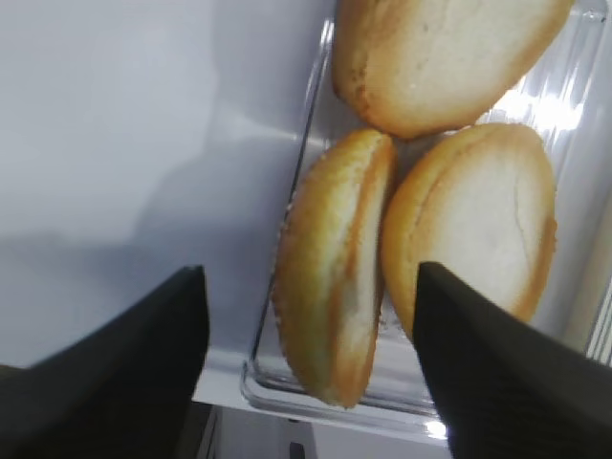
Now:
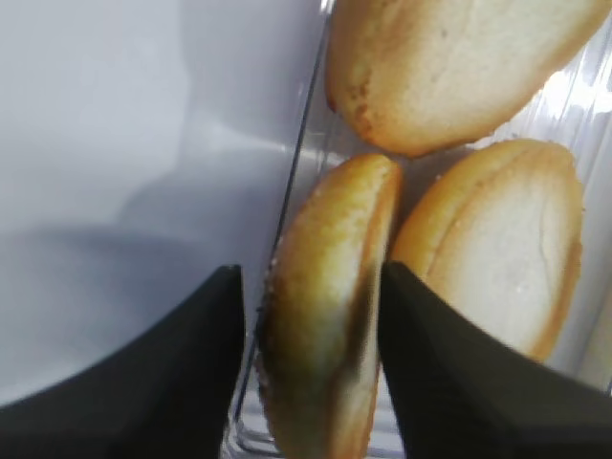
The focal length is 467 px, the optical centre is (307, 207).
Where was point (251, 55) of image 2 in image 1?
[269, 57]
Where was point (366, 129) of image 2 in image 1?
[365, 108]
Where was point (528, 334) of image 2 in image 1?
[509, 294]
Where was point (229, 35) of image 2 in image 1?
[250, 41]
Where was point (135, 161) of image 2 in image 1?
[168, 146]
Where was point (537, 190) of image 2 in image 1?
[510, 164]
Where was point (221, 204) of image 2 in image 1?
[240, 184]
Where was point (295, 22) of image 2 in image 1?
[305, 30]
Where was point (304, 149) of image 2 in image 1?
[312, 136]
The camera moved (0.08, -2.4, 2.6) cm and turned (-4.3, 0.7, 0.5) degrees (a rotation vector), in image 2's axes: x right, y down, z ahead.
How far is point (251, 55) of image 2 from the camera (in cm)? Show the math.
In image 1: (269, 57)
Lens distortion: small
With the camera's turn undone = (269, 57) rotated by (4.3, -0.7, -0.5) degrees = (261, 17)
Shift in y = 17 − 55 = -38 px
Pixels from centre = 17 − 207 = -190 px
Depth = (focal length × move down − pixels from centre × move ahead) ÷ shift = (467 × (-2.4) − (-190) × 2.6) ÷ (-38) = (-1120.8 − (-494)) ÷ (-38) = -626.8 ÷ (-38) = 16.5 cm
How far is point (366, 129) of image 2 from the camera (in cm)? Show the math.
In image 1: (365, 108)
Lens distortion: small
With the camera's turn undone = (365, 108) rotated by (4.3, -0.7, -0.5) degrees = (359, 70)
Shift in y = 70 − 129 = -59 px
Pixels from centre = 70 − 207 = -137 px
Depth = (focal length × move down − pixels from centre × move ahead) ÷ shift = (467 × (-2.4) − (-137) × 2.6) ÷ (-59) = (-1120.8 − (-356.2)) ÷ (-59) = -764.6 ÷ (-59) = 13.0 cm
